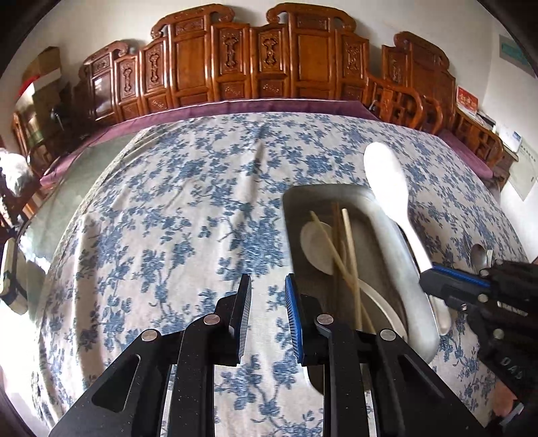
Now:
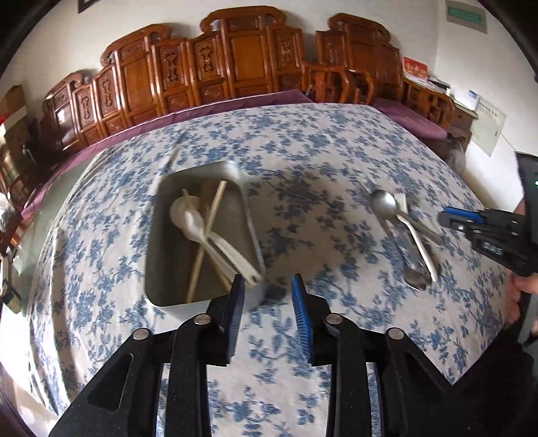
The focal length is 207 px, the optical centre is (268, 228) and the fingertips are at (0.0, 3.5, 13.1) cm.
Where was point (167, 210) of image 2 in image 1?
[293, 238]
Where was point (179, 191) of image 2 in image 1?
[303, 211]
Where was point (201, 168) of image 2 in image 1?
[330, 188]
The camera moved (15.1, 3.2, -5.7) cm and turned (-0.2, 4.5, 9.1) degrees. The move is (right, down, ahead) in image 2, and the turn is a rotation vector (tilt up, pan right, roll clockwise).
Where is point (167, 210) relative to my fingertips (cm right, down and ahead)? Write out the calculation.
Same point in image 1: (293, 238)
Lens distortion: too large to triangulate
Estimated depth ≈ 26.9 cm
Right of the camera ≈ -14.3 cm
Down from the camera ≈ -2.6 cm
From the fingertips = (right, down, depth) - fingertips = (-14.3, -2.6, 26.9) - (0.0, 3.5, 13.1) = (-14.3, -6.1, 13.8) cm
Between the fingers? no
